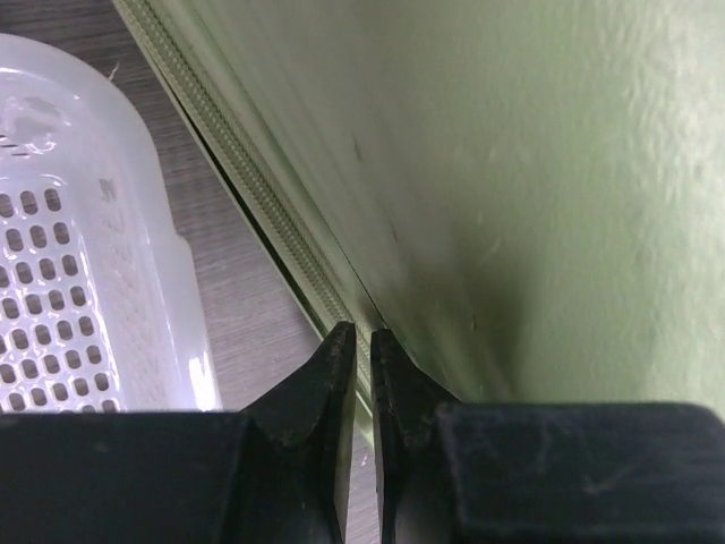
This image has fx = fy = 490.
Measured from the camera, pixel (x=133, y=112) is 0.142 m away.
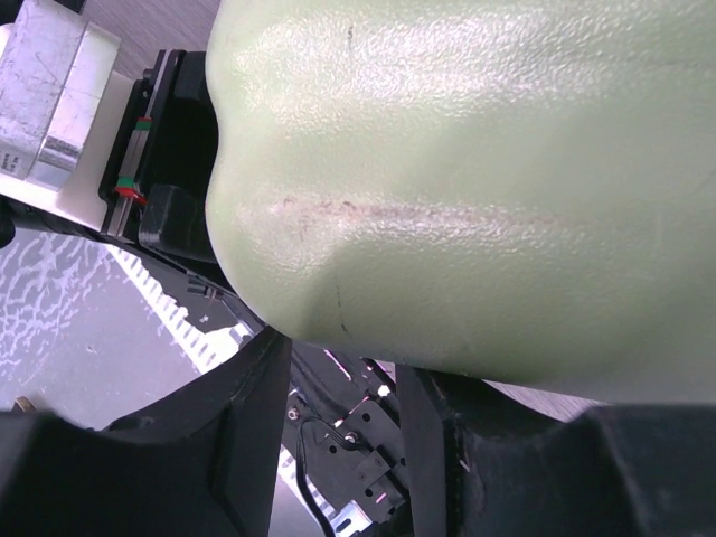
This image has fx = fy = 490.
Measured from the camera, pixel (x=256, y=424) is 0.094 m away.
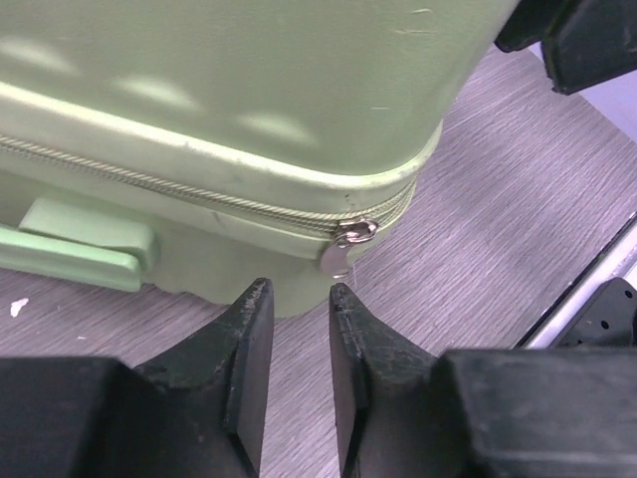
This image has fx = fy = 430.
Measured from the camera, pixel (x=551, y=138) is 0.398 m away.
